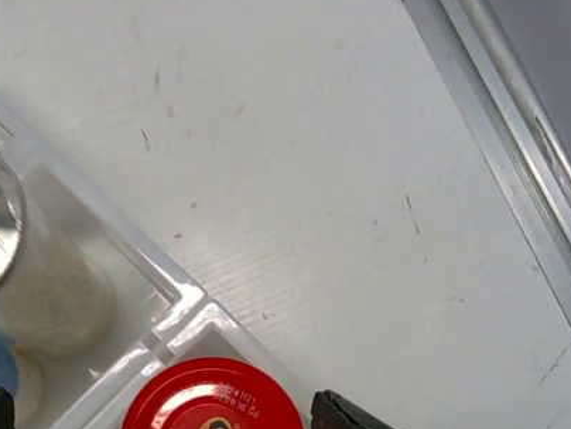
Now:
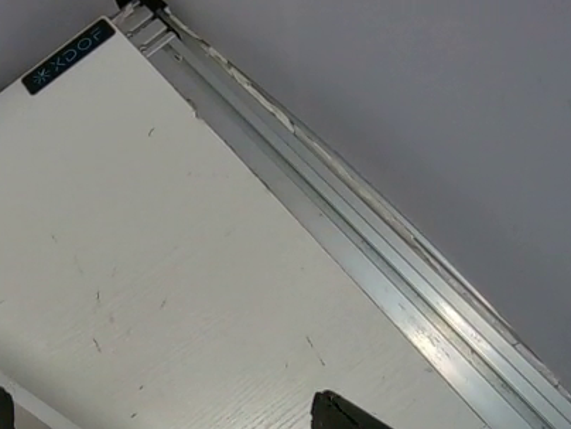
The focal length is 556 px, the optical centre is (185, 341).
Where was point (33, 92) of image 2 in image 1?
out of view
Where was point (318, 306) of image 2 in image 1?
[429, 163]
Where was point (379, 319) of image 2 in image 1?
[495, 197]
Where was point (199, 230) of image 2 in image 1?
[304, 29]
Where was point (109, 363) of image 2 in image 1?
[158, 166]
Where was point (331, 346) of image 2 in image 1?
[433, 213]
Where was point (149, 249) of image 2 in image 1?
[234, 36]
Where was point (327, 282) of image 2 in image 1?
[446, 137]
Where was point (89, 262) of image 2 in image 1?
[152, 31]
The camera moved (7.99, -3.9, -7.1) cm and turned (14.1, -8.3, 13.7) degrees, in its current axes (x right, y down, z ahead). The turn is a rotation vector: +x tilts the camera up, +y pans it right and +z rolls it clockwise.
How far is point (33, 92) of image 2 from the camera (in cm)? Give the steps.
Same point in image 1: out of view, so can't triangulate
Depth by eye ~ 57.3 cm
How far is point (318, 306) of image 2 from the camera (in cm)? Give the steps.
Same point in image 1: (429, 163)
Lens distortion: small
With the camera's turn undone = (429, 163) rotated by (-14.1, 8.3, -13.7) degrees = (478, 235)
Shift in x = 478 - 318 = 160 px
Pixels from centre = 478 - 185 = 293 px
Depth = (focal length * move right - pixels from centre * move ahead) / shift = (556 * 7.99 - 293 * (-7.1)) / 160 = (4442.44 - (-2080.3)) / 160 = 6522.74 / 160 = 40.8 cm
